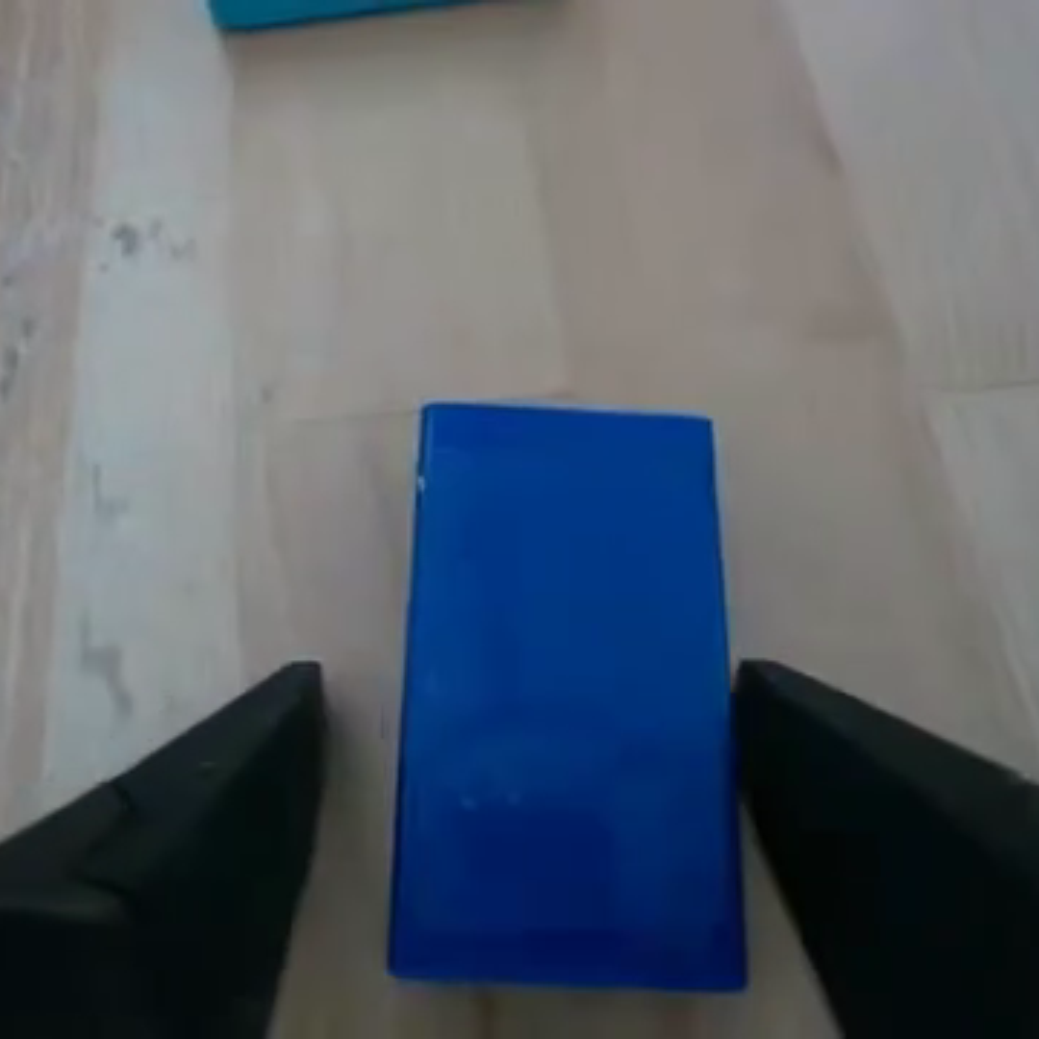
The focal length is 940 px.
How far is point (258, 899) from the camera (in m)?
0.080
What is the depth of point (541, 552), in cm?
9.9
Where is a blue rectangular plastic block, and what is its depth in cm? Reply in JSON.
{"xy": [567, 754], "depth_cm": 9.1}
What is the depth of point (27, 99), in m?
0.146
